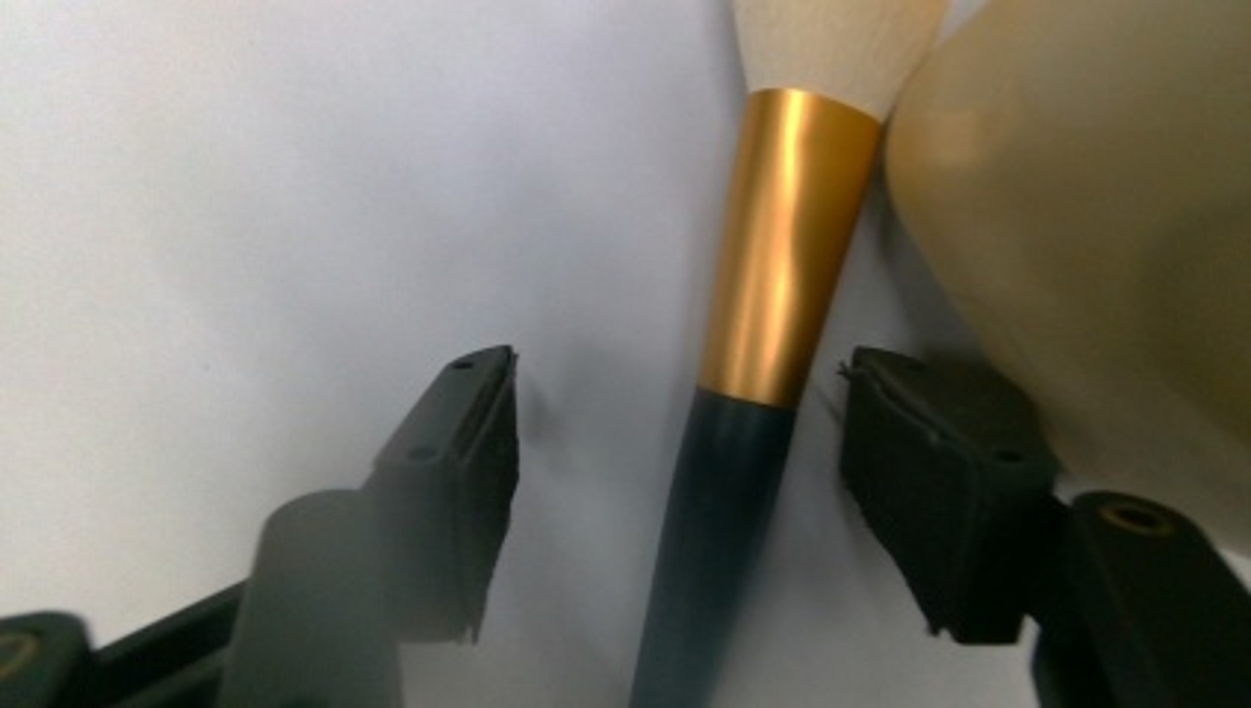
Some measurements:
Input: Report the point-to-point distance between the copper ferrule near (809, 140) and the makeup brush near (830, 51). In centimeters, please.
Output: 1.2 centimeters
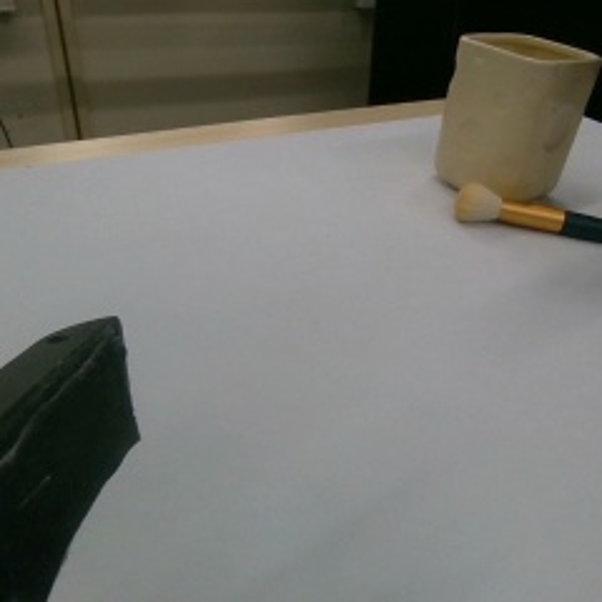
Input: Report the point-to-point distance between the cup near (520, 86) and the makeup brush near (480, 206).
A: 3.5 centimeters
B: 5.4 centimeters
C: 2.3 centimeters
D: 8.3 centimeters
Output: D
